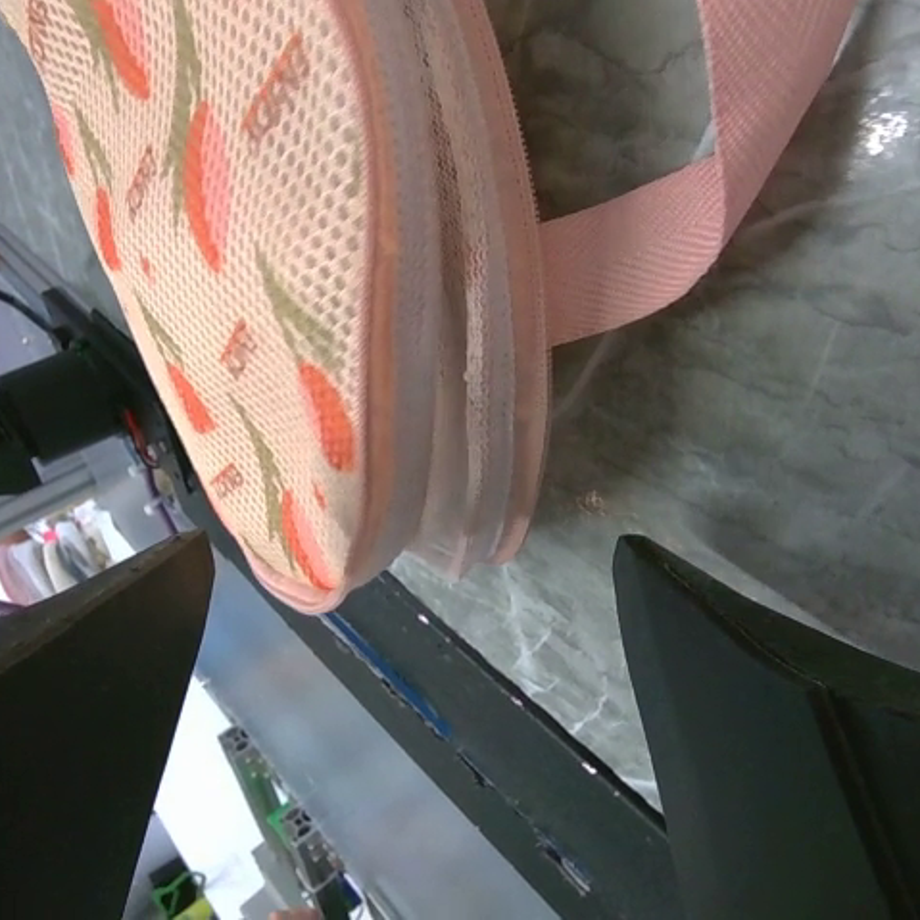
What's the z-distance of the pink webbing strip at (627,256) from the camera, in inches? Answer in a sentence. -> The camera sees the pink webbing strip at (627,256) at a depth of 4.7 inches.
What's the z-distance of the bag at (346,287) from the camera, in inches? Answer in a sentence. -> The camera sees the bag at (346,287) at a depth of 4.5 inches.
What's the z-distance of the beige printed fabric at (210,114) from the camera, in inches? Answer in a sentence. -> The camera sees the beige printed fabric at (210,114) at a depth of 5.1 inches.
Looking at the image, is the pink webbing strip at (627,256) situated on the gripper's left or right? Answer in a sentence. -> Relative to my fingers, the pink webbing strip at (627,256) is on my right.
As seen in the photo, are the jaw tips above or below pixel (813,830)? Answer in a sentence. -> The jaw tips appear above pixel (813,830) in the photo.
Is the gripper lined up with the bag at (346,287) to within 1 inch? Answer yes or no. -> no
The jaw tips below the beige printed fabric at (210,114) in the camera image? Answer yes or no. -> Yes.
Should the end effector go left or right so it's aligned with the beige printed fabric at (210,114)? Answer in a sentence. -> To reach the beige printed fabric at (210,114), the hand has to go left.
